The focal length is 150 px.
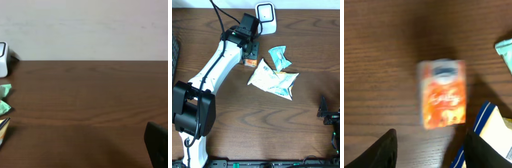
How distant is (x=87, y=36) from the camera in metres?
0.56

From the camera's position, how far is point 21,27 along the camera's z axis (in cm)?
52.1

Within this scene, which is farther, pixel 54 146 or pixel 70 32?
pixel 70 32

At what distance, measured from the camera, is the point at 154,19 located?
558 millimetres

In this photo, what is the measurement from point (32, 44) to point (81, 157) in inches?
17.77

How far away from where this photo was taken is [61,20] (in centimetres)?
52.4

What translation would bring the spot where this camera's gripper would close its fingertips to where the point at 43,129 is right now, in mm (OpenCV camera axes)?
(-70, 57, 203)

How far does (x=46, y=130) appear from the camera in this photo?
29.6cm

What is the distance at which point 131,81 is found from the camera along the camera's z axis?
0.48m

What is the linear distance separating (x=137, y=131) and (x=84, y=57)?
14.50 inches

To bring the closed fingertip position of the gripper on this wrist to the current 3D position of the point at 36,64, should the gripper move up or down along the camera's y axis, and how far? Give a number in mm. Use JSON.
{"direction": "up", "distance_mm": 110}

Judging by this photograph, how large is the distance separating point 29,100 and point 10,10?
1.098 feet

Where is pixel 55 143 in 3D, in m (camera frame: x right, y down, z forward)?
(-0.052, 0.109, 0.271)

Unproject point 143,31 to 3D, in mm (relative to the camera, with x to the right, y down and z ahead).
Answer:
(210, -188, 576)

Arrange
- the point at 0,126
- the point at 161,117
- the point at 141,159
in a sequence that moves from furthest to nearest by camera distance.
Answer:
the point at 161,117
the point at 141,159
the point at 0,126

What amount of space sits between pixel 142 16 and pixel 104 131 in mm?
437

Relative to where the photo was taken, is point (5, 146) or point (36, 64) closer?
point (5, 146)

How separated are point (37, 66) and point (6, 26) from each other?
0.18 meters

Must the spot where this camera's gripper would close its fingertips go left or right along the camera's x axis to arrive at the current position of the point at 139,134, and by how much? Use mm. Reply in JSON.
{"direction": "right", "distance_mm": 118}

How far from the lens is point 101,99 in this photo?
0.39 meters

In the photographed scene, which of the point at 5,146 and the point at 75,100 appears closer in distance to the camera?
the point at 5,146

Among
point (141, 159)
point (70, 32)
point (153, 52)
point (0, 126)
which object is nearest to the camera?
point (0, 126)

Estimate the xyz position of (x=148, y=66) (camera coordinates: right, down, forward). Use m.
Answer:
(0.228, -0.061, 0.577)

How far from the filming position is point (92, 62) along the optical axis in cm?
59.0

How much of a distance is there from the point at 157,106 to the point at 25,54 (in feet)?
1.57

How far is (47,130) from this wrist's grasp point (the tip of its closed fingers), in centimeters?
21.9

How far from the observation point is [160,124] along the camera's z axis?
335 millimetres
